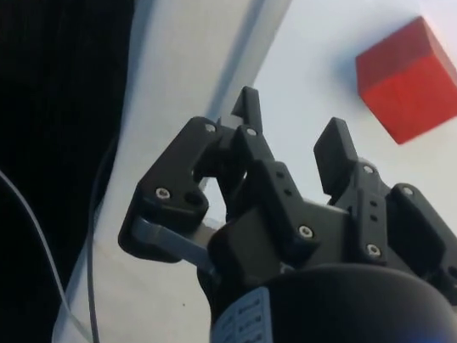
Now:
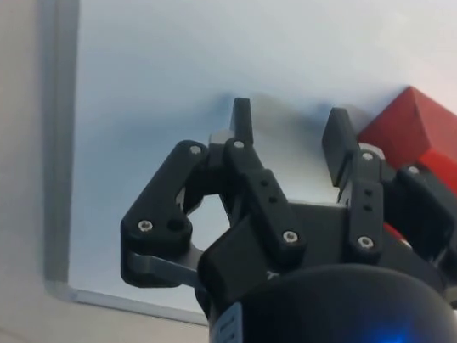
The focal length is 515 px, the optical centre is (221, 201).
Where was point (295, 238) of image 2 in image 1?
moved
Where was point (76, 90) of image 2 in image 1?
[268, 51]
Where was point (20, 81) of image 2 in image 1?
[226, 39]
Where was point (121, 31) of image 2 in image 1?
[320, 11]
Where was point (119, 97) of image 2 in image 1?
[299, 59]
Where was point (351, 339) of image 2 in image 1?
on the gripper
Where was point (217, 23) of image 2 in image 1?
[393, 14]
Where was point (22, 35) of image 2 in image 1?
[243, 4]
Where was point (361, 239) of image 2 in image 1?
moved
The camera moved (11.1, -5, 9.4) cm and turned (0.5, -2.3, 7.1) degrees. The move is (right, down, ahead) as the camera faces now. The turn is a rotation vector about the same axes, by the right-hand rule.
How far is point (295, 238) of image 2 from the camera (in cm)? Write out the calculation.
Match in image 1: it moved, so can't triangulate
Estimated depth ≈ 14.0 cm
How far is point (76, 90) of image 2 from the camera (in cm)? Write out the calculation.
Match in image 1: (268, 51)
Lens distortion: small
With the camera's turn undone = (268, 51) rotated by (-0.5, 2.3, -7.1) degrees = (270, 49)
Shift in x = 270 - 76 = 194 px
Pixels from centre = 270 - 221 = 49 px
Depth = (focal length * move right - pixels from centre * move ahead) / shift = (515 * 11.1 - 49 * 9.4) / 194 = (5716.5 - 460.6) / 194 = 5255.9 / 194 = 27.1 cm
